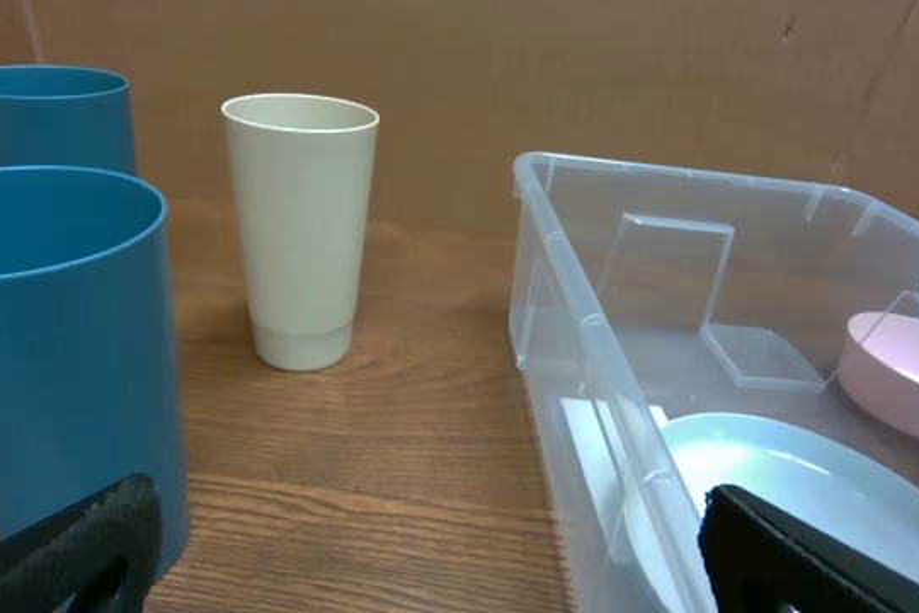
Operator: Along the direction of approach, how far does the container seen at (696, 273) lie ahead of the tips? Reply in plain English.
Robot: The gripper's remaining advance to be level with the container seen at (696, 273) is 337 mm.
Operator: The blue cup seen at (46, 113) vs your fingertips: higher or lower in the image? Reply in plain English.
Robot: In the image, the blue cup seen at (46, 113) appears higher than the fingertips.
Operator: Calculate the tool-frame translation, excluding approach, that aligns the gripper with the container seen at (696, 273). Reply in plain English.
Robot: In the end effector's frame, pointing the fingers straight at the container seen at (696, 273) calls for a shift of 209 mm right and 97 mm down.
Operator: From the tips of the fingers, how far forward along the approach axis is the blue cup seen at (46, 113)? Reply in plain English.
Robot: The gripper's remaining advance to be level with the blue cup seen at (46, 113) is 235 mm.
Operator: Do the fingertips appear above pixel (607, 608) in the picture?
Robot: Yes.
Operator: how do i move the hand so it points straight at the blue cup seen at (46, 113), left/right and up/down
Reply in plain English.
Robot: Lining the jaws up with the blue cup seen at (46, 113) requires a translation of 206 mm left and 37 mm up.
